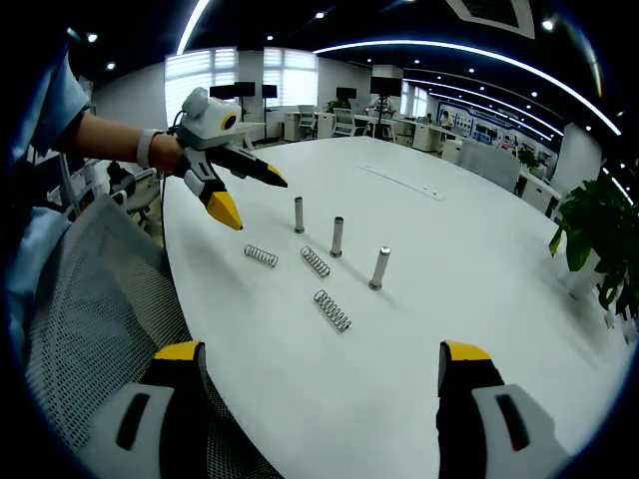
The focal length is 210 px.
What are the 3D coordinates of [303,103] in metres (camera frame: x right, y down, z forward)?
(-0.508, -3.562, 4.338)

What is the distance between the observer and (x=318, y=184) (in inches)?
20.24

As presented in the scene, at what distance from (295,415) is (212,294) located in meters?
0.174

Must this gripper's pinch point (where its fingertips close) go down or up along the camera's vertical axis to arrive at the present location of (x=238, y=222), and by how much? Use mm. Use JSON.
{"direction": "up", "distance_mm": 87}

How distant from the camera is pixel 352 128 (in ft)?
10.209

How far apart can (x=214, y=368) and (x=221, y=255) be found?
174 mm

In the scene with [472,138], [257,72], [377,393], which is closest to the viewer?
[377,393]

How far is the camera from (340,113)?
3110mm

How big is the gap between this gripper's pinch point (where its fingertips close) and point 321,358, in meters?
0.075

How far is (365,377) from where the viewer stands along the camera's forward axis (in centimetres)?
16.8

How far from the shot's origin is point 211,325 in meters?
0.202

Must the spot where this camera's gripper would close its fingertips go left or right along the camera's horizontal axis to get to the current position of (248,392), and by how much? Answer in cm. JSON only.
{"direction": "left", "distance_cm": 7.3}

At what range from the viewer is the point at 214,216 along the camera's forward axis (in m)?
0.198

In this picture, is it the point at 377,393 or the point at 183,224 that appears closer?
the point at 377,393

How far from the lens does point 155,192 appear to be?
1.476 meters

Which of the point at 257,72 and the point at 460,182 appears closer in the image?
the point at 460,182

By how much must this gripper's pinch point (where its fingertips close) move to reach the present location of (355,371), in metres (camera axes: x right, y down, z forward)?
(0.027, 0.057, 0.048)

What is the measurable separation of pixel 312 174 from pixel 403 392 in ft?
1.806

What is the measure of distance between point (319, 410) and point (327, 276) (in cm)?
16.6

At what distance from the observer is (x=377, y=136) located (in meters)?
3.365

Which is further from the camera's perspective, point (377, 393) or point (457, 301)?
point (457, 301)

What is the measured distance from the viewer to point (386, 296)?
0.812ft

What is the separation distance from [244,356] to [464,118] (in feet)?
25.469

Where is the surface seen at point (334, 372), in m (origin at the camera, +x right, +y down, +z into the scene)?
(0.011, 0.119, 0.173)

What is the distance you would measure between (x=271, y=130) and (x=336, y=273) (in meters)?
4.990

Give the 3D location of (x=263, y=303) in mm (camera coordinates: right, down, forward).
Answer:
(-70, 66, 232)

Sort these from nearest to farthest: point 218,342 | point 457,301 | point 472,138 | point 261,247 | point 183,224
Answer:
point 218,342
point 457,301
point 261,247
point 183,224
point 472,138
